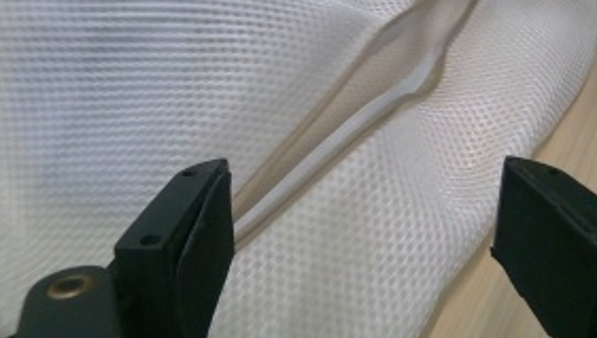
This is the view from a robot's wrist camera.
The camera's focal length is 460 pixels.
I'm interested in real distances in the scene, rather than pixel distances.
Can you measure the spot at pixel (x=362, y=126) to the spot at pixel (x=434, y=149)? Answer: roughly 0.034 metres
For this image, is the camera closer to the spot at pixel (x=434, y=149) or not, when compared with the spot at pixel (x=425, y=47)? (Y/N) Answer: Y
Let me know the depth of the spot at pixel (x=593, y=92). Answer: Roughly 0.252 metres from the viewpoint.
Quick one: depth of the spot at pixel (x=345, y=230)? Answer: About 0.184 metres from the camera.
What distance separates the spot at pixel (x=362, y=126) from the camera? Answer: Depth: 0.210 metres.
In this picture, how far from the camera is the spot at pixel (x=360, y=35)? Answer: It's roughly 0.227 metres from the lens.
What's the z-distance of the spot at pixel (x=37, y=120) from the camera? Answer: The camera is 0.200 metres from the spot at pixel (x=37, y=120).
